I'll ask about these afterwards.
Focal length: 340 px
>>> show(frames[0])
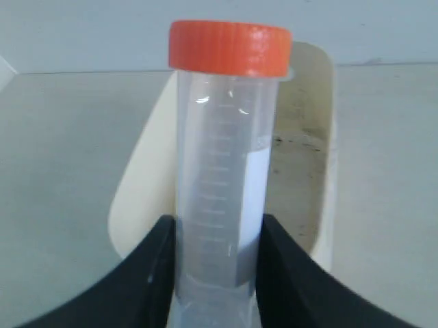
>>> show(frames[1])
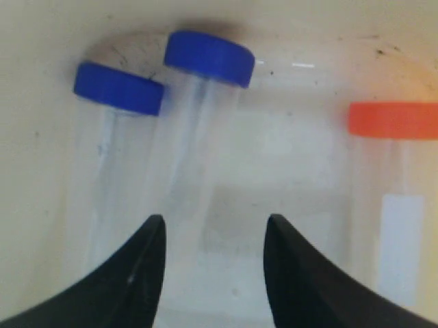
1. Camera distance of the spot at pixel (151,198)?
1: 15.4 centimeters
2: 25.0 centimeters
1
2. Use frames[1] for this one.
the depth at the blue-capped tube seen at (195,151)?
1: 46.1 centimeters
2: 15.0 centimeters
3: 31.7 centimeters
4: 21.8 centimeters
2
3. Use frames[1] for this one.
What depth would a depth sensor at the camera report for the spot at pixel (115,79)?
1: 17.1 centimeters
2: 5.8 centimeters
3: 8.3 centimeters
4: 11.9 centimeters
4
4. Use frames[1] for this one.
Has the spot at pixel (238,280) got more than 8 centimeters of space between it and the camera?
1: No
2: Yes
2
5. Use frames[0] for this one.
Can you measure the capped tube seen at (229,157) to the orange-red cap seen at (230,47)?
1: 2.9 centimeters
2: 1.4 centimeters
1
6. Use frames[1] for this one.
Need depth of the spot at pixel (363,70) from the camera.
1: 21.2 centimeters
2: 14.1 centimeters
2
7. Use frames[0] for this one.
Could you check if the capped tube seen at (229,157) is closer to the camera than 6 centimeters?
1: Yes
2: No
2
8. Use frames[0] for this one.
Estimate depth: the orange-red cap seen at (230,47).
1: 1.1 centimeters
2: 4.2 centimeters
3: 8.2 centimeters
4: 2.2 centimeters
3
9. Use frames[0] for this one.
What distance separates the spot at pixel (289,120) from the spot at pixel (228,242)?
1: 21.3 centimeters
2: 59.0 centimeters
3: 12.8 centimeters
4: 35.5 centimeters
4
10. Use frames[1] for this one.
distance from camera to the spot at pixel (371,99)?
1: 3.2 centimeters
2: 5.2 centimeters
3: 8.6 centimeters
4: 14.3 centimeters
4
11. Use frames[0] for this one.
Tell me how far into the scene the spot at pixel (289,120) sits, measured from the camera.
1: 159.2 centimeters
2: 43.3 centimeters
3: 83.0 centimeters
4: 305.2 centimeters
2
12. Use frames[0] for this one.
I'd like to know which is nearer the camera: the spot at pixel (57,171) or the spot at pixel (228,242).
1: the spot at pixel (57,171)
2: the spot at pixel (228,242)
2
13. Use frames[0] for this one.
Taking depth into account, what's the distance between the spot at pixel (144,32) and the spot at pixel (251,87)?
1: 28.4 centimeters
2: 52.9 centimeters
2
